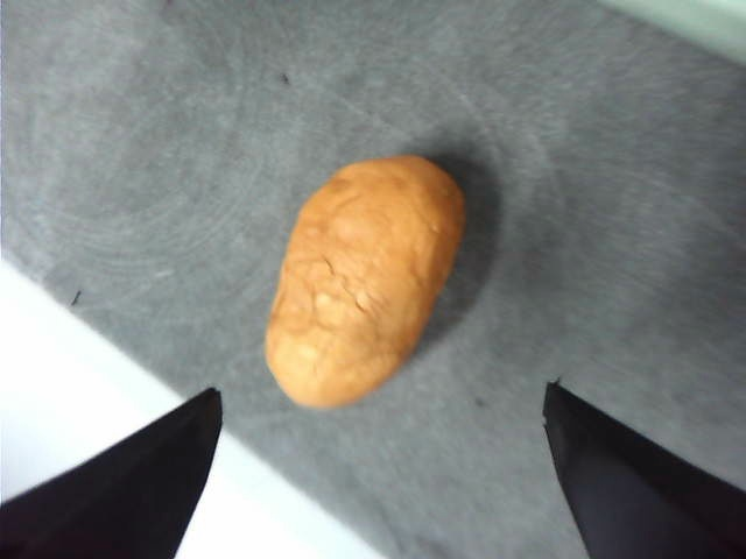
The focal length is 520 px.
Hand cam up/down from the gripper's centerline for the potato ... up
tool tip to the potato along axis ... 4.2 cm
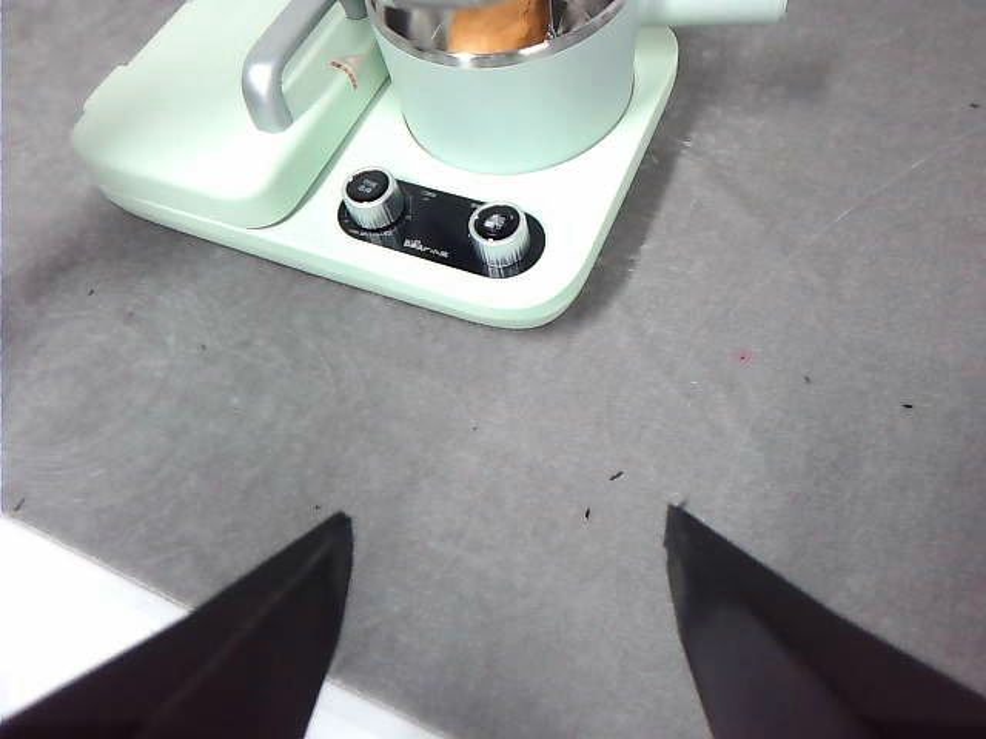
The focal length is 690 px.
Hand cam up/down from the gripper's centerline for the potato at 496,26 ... up
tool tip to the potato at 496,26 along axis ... 31.9 cm
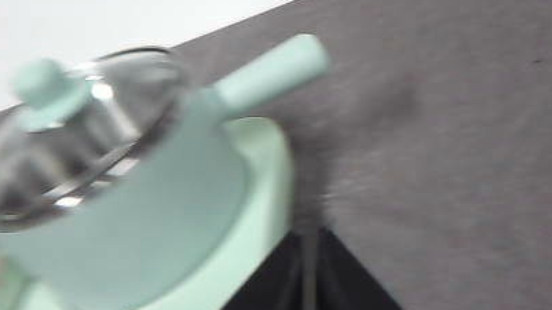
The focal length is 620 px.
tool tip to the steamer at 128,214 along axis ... 19.0 cm
